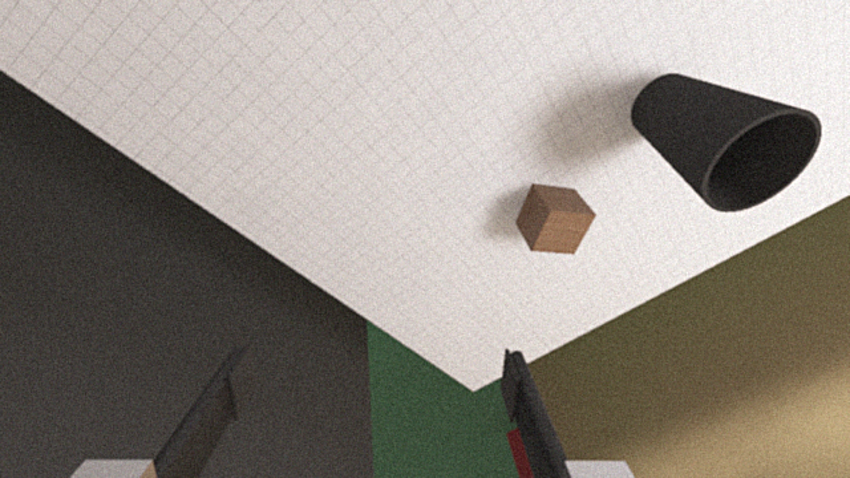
The remaining forward travel before the fingers are even with the cube is 164 mm.
Getting the TCP in line with the cup takes 191 mm to the right and 88 mm up.
Getting the TCP in line with the spot at x=404, y=187 takes 7 mm to the right and 32 mm up.
I need to move sideways to line up with the cube, and the move is 124 mm to the right.
For the fingers to line up with the spot at x=514, y=193, the hand should shift 101 mm to the right.
